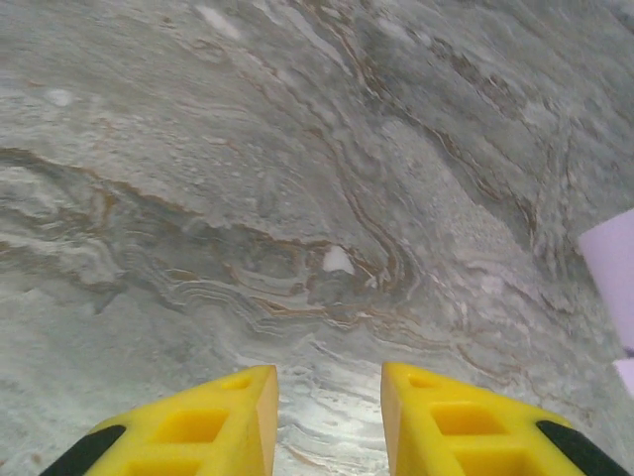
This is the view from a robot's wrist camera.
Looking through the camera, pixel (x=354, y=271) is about 0.25 meters away.
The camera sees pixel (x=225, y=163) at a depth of 0.23 meters.
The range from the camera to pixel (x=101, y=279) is 0.19 meters.
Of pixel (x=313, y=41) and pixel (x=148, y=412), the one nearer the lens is pixel (x=148, y=412).
